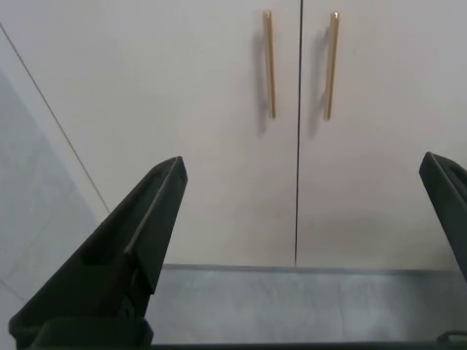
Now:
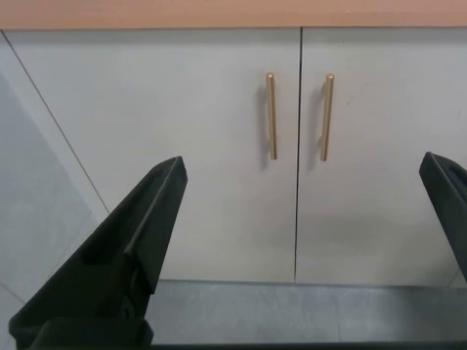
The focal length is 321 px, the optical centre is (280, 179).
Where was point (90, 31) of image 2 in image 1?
out of view
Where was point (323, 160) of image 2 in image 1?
[327, 120]
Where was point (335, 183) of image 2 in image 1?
[339, 149]
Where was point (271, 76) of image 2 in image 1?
[268, 17]
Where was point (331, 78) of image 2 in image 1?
[336, 18]
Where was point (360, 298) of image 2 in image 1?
[364, 286]
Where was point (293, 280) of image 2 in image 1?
[294, 264]
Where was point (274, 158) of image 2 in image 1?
[272, 120]
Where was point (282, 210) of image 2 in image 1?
[282, 182]
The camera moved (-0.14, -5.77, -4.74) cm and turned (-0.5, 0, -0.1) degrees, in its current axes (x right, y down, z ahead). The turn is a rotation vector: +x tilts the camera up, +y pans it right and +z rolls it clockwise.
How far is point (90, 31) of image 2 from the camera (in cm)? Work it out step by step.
Same point in image 1: out of view, so can't triangulate
Depth by eye ~ 38.9 cm
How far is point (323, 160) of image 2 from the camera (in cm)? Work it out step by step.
Same point in image 1: (327, 120)
Lens distortion: small
Without the rotation = (327, 120) rotated by (0.5, 0, 0.1) degrees = (327, 117)
Disparity in y = 117 - 160 = -43 px
Pixels from centre = 117 - 179 = -62 px
Depth = (focal length * move down - pixels from centre * move ahead) / disparity = (321 * (-5.77) - (-62) * (-4.74)) / (-43) = (-1852.17 - 293.88) / (-43) = -2146.05 / (-43) = 49.9 cm
